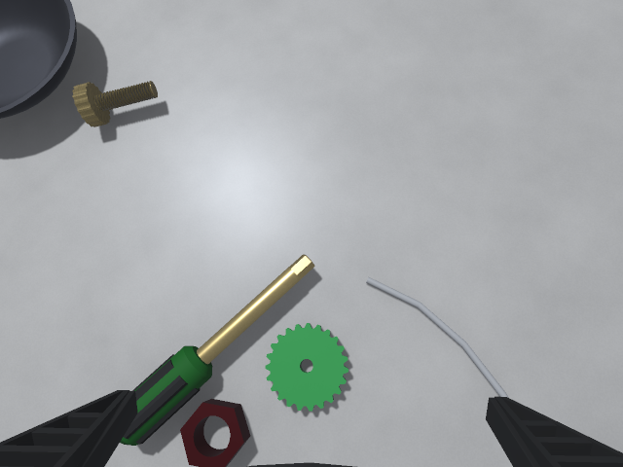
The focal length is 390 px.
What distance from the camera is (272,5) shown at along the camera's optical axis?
10.04 inches

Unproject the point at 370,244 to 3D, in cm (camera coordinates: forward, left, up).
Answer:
(20.7, -3.1, -0.6)

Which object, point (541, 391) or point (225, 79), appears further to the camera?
point (225, 79)

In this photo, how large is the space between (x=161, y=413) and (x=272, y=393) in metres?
0.050

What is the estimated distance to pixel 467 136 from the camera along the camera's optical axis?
22.0 centimetres

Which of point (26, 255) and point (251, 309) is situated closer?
point (251, 309)

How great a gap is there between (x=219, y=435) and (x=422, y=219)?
0.483ft

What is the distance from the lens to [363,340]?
0.636 feet

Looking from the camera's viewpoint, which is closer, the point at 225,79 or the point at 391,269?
the point at 391,269

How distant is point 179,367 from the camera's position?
6.97 inches

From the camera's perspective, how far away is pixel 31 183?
0.761 feet

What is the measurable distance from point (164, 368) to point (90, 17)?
0.237m

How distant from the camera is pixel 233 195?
220 millimetres

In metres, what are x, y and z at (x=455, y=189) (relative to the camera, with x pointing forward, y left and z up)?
(0.212, -0.077, 0.024)

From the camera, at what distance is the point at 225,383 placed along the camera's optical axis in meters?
0.193

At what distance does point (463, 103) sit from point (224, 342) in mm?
184

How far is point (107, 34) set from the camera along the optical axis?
0.258 meters
